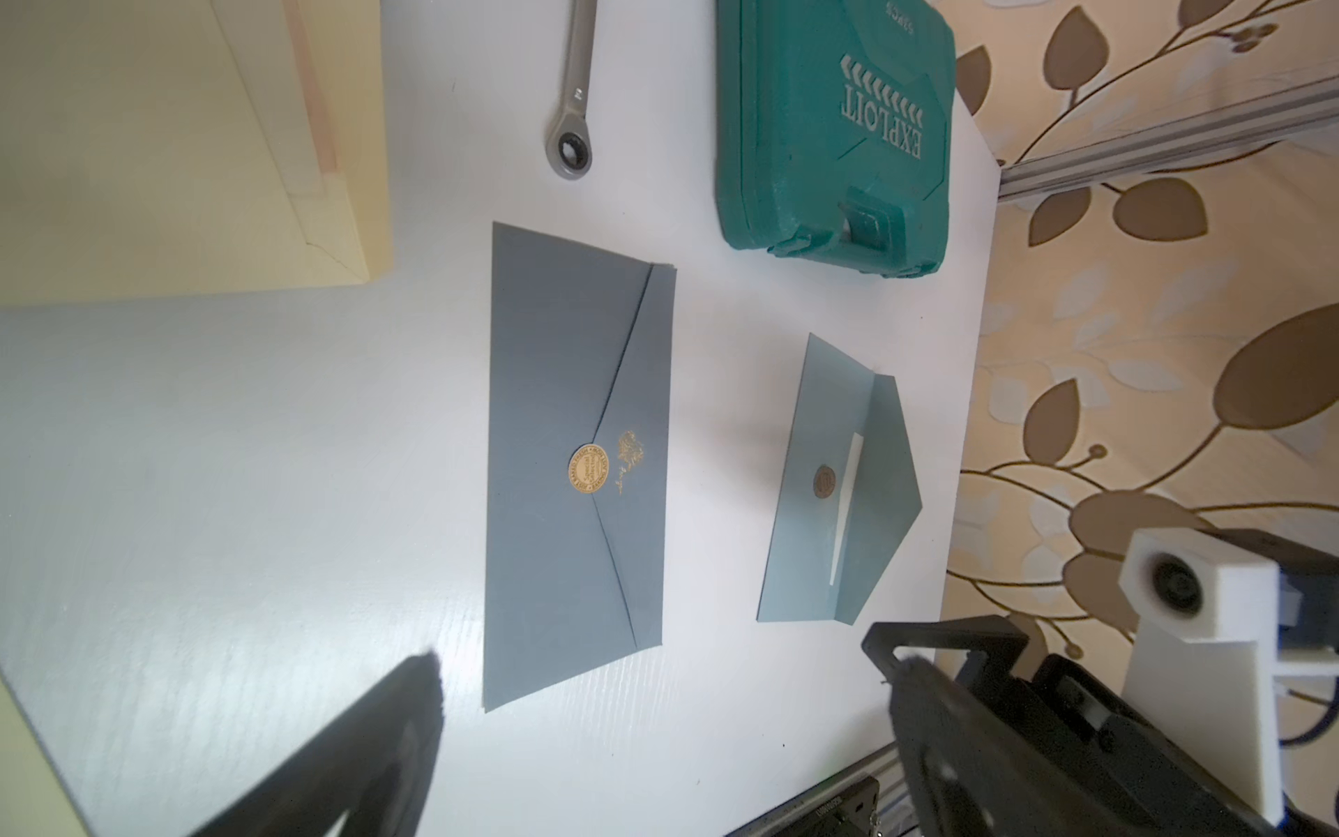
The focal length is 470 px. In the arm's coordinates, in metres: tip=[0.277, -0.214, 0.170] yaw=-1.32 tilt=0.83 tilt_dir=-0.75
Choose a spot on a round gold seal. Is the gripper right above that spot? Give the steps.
Round gold seal: at (588, 469)
Going straight down, the gripper lands at: (434, 524)
Error right in the picture ≈ 0.079 m
Error up in the picture ≈ 0.015 m
Picture right, in the arm's axes = (cos(yaw), sin(yaw)) = (cos(-1.32), sin(-1.32)) = (0.248, -0.969)
Picture up, in the arm's axes = (-sin(yaw), cos(yaw)) = (0.969, 0.248)
Move = error right * picture right + error up * picture up = 0.079 * (0.248, -0.969) + 0.015 * (0.969, 0.248) = (0.034, -0.073) m
New position = tip + move = (0.277, -0.214) + (0.034, -0.073) = (0.311, -0.287) m
Length of the move = sqrt(0.034^2 + (-0.073)^2) = 0.081 m
Lined up (within 0.02 m)? 0.081 >= 0.02, so no
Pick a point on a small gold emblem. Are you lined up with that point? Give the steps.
Small gold emblem: at (632, 453)
Going straight down, the gripper lands at: (434, 524)
Error right in the picture ≈ 0.108 m
Error up in the picture ≈ 0.021 m
Picture right, in the arm's axes = (cos(yaw), sin(yaw)) = (cos(-1.32), sin(-1.32)) = (0.248, -0.969)
Picture up, in the arm's axes = (-sin(yaw), cos(yaw)) = (0.969, 0.248)
Move = error right * picture right + error up * picture up = 0.108 * (0.248, -0.969) + 0.021 * (0.969, 0.248) = (0.047, -0.099) m
New position = tip + move = (0.277, -0.214) + (0.047, -0.099) = (0.324, -0.313) m
Length of the move = sqrt(0.047^2 + (-0.099)^2) = 0.110 m
Lined up (within 0.02 m)? 0.110 >= 0.02, so no
